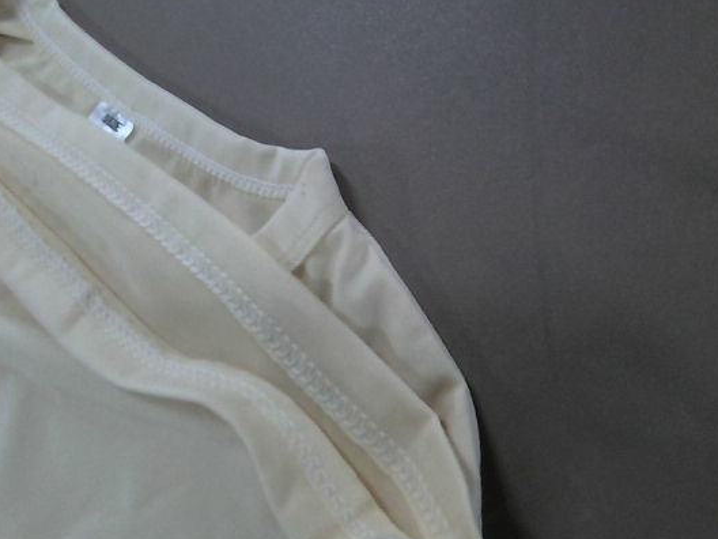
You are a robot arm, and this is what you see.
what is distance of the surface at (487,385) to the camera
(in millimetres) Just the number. 171
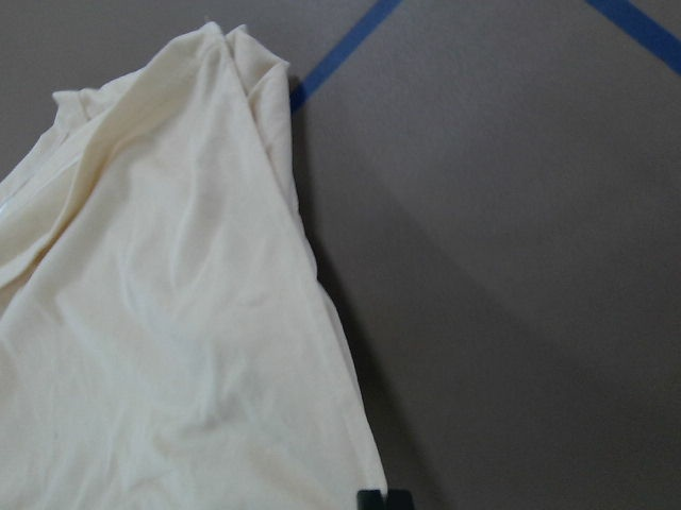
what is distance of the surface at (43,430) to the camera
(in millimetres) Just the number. 293
